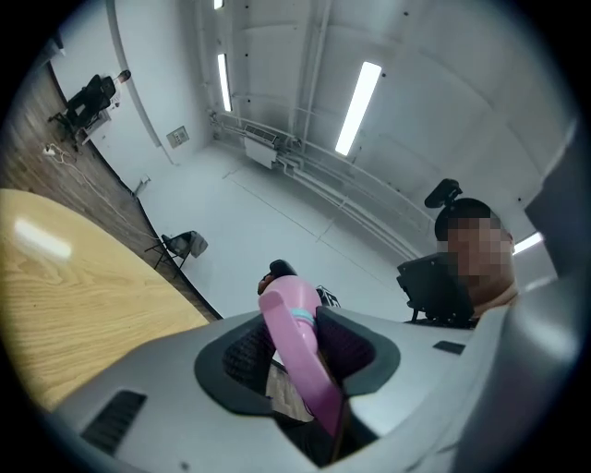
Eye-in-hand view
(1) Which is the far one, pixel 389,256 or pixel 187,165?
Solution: Pixel 187,165
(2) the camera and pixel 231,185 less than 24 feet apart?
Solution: Yes
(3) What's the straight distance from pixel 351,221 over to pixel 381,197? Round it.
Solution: 3 feet
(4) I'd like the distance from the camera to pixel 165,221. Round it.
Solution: 9 feet
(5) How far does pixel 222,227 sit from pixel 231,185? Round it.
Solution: 4 feet
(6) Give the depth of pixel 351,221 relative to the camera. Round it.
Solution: 11 feet
